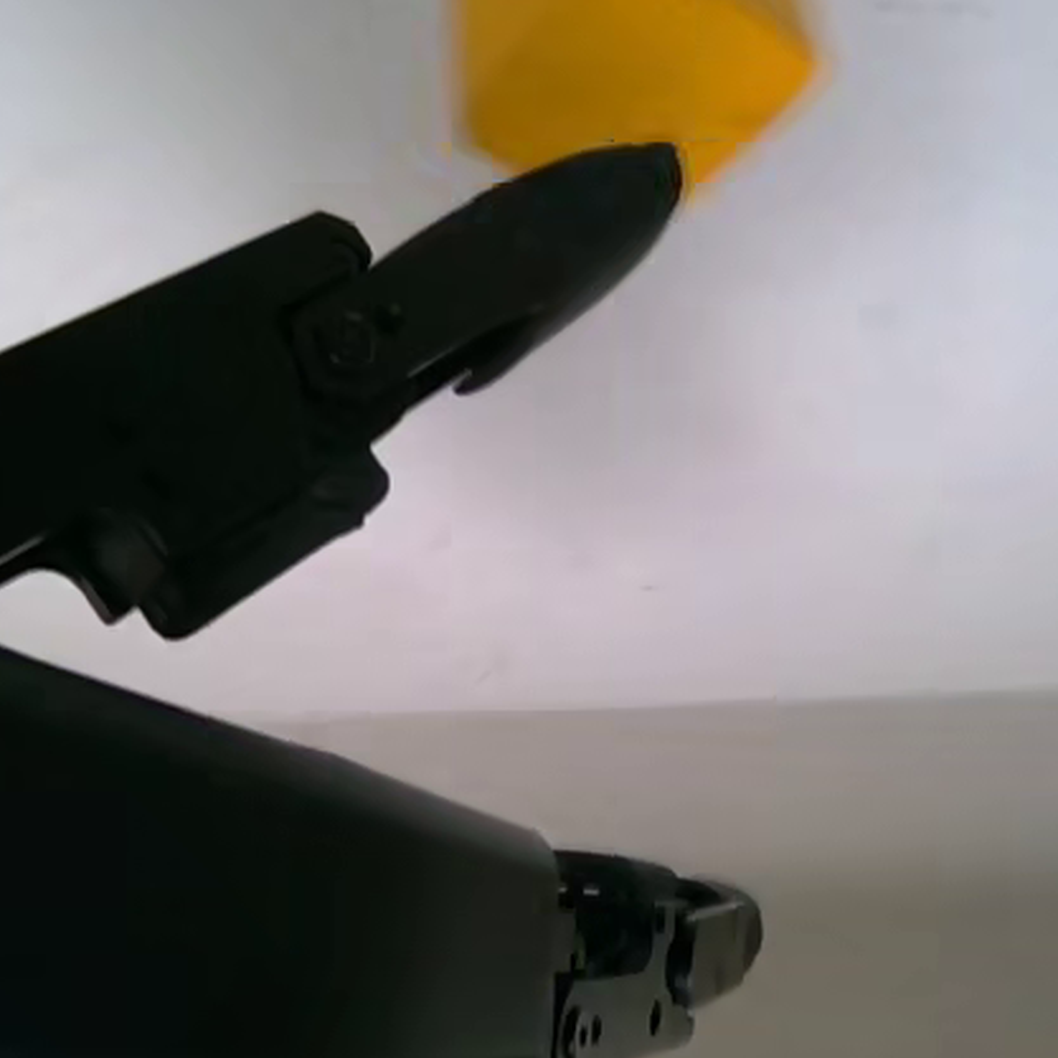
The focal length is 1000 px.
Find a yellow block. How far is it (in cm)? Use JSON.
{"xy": [579, 67], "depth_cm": 16.3}
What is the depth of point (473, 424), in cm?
35.8
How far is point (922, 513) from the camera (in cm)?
42.2
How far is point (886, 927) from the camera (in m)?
0.700
